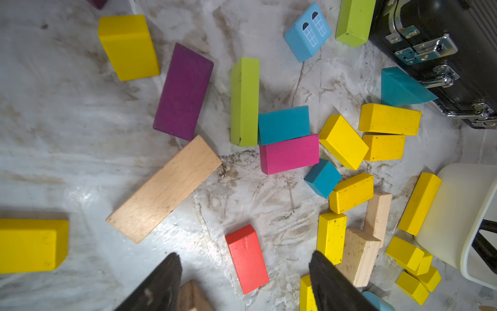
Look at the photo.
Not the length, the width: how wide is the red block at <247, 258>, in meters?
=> ~0.029 m
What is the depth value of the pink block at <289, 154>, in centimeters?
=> ~16.8 cm
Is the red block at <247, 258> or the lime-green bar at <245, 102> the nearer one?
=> the lime-green bar
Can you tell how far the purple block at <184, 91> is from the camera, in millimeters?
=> ~129 mm
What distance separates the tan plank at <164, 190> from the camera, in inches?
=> ~5.3 in
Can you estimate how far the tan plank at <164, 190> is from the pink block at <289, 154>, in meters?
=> ~0.113 m
